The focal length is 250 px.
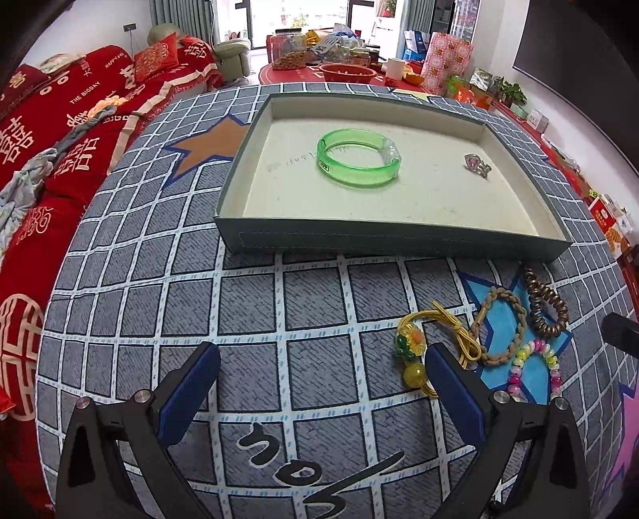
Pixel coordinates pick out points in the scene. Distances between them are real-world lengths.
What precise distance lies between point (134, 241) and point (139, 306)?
64 millimetres

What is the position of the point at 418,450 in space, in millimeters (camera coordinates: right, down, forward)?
(50, 92, 97)

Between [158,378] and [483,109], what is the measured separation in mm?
672

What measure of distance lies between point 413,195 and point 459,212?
43mm

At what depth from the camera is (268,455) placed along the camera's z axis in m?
0.095

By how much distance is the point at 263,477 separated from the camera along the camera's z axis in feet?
0.291

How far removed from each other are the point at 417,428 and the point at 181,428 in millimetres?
110

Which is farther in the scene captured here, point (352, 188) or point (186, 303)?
point (352, 188)

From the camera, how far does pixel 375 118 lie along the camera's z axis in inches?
9.87

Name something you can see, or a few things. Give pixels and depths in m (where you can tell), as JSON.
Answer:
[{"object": "brown bead bracelet", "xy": [545, 308]}, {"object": "red sofa", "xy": [48, 132]}, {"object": "yellow cord charm", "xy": [415, 347]}, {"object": "grey tray", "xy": [391, 244], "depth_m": 0.143}, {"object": "green bangle", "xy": [358, 162]}, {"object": "braided tan bracelet", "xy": [501, 327]}]

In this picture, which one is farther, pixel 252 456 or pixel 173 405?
pixel 252 456

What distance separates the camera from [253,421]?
104 millimetres

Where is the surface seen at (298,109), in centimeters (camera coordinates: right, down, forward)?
(-2.8, -19.2, 24.3)

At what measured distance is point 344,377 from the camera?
11.8 cm

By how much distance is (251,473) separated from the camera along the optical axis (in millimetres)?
89

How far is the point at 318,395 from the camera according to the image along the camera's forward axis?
113mm

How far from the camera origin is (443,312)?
5.05 inches

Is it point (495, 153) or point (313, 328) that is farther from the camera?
point (495, 153)
